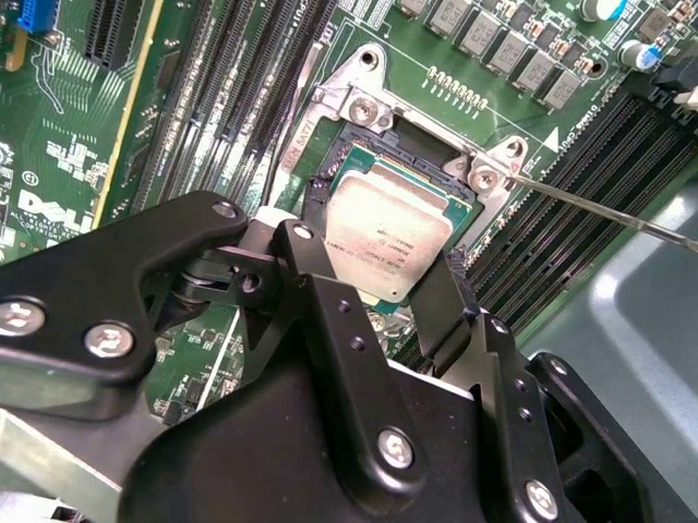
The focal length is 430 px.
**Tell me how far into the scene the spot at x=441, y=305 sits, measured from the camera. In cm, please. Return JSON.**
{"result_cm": 14.2}

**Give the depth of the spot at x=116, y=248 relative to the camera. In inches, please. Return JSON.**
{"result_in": 3.1}

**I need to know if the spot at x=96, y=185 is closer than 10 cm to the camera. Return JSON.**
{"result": false}

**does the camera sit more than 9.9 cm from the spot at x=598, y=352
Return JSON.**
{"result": true}

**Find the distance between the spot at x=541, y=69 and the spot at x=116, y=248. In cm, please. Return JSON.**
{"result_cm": 12.0}

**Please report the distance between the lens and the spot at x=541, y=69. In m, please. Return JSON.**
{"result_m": 0.124}

